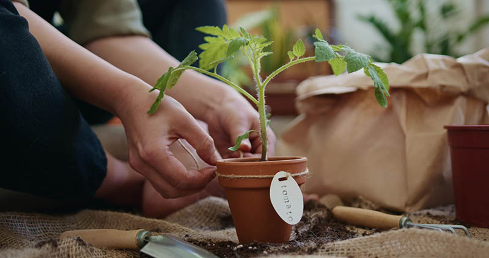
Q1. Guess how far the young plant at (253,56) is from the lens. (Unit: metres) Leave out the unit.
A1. 0.689

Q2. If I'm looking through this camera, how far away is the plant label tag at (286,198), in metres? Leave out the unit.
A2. 0.666

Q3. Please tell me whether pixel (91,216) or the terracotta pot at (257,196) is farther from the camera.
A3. pixel (91,216)

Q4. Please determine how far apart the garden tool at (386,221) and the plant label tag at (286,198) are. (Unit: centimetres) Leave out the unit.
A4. 15.0

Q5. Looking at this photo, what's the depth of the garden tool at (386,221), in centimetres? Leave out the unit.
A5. 73.2

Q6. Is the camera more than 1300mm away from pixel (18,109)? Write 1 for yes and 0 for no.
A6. 0

